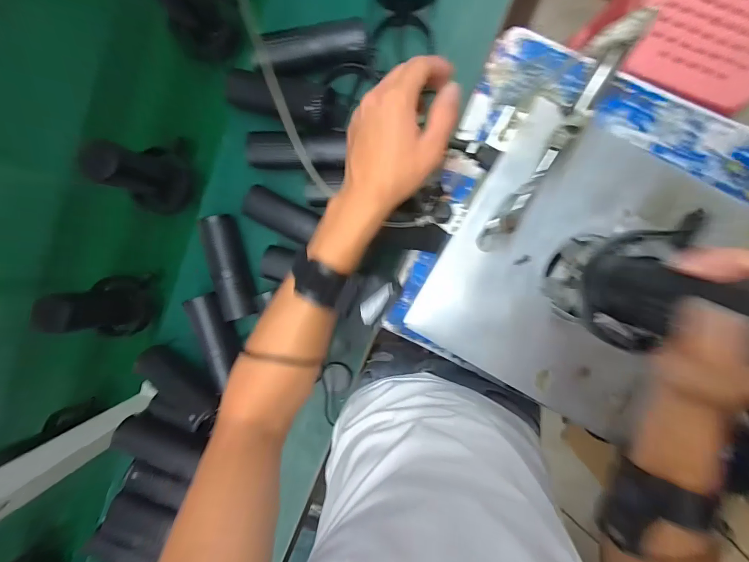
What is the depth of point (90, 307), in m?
0.479
